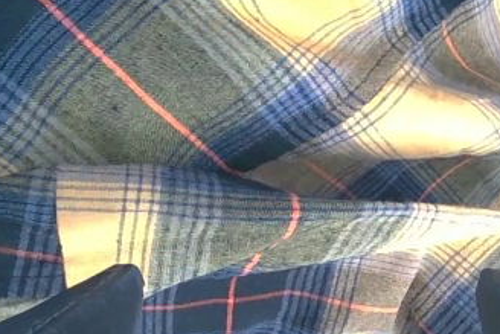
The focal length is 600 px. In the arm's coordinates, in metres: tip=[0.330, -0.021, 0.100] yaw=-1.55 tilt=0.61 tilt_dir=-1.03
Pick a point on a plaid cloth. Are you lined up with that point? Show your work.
Plaid cloth: pixel (316, 80)
Spot straight below the gripper: (238, 203)
Gap right in the picture: about 0.035 m
Gap up in the picture: about 0.026 m
Picture right, in the arm's axes = (cos(yaw), sin(yaw)) = (cos(-1.55), sin(-1.55)) = (0.021, -1.000)
Picture up, in the arm's axes = (-sin(yaw), cos(yaw)) = (1.000, 0.021)
Move = gap right * picture right + gap up * picture up = 0.035 * (0.021, -1.000) + 0.026 * (1.000, 0.021) = (0.027, -0.034) m
New position = tip + move = (0.330, -0.021) + (0.027, -0.034) = (0.357, -0.055) m
Length of the move = sqrt(0.027^2 + (-0.034)^2) = 0.043 m
Lined up (within 0.02 m)? 0.043 >= 0.02, so no
